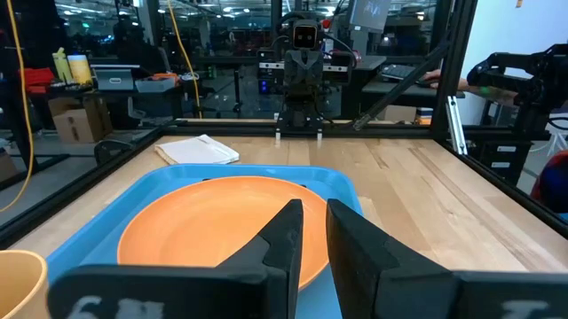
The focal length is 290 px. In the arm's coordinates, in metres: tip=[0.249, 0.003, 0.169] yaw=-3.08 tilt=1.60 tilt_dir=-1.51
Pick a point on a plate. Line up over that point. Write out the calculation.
Plate: pixel (205, 231)
Spot straight below the gripper: below the image
Offset right in the image ~ -0.116 m
Offset up in the image ~ 0.238 m
Image right, in the arm's axes = (cos(yaw), sin(yaw)) = (cos(-3.08), sin(-3.08)) = (-0.998, -0.062)
Image up, in the arm's axes = (-sin(yaw), cos(yaw)) = (0.062, -0.998)
Move = offset right * image right + offset up * image up = -0.116 * (-0.998, -0.062) + 0.238 * (0.062, -0.998) = (0.131, -0.230) m
New position = tip + move = (0.249, 0.003) + (0.131, -0.230) = (0.380, -0.227) m
Length of the move = sqrt(0.131**2 + (-0.230)**2) = 0.265 m
Lined up to begin with (within 0.02 m)? 0.265 >= 0.02, so no
